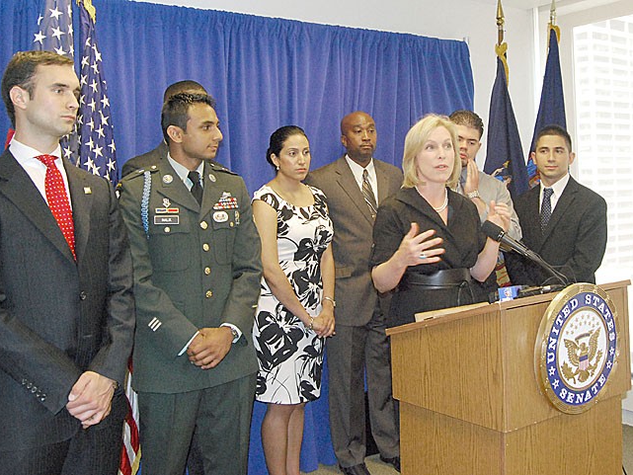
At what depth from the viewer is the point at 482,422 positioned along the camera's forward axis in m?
2.01

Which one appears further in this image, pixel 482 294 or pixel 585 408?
pixel 482 294

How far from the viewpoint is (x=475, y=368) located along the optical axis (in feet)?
6.67

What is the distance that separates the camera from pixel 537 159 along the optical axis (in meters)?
3.57

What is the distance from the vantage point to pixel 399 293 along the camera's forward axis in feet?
8.73

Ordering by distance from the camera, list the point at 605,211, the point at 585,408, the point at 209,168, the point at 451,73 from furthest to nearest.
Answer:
the point at 451,73 → the point at 605,211 → the point at 209,168 → the point at 585,408

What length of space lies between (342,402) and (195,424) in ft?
3.95

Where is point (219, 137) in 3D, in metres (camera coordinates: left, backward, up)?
(0.39, -2.54, 0.40)

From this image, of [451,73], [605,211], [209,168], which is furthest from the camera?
[451,73]

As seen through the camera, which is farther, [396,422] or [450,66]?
[450,66]

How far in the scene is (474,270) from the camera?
2.68m

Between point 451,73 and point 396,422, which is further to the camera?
point 451,73

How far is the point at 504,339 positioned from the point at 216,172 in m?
1.32

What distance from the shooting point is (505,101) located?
4.32 m

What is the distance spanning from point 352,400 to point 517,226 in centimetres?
129

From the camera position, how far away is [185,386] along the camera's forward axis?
234 centimetres

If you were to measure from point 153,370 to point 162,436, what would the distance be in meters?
0.24

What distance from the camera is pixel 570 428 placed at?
2.15 meters

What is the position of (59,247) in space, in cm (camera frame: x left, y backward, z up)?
(77, -191, -3)

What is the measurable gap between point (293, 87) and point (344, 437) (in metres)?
2.01

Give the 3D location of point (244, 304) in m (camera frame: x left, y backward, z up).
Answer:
(0.28, -2.45, -0.26)

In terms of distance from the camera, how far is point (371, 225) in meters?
3.47

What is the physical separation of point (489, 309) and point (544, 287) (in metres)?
0.29
